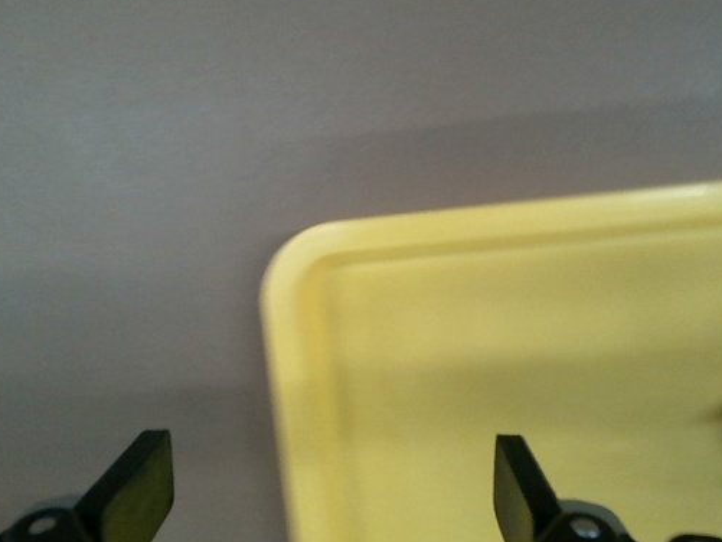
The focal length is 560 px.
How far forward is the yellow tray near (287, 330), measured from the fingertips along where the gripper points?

0.097 m

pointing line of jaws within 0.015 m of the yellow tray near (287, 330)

No

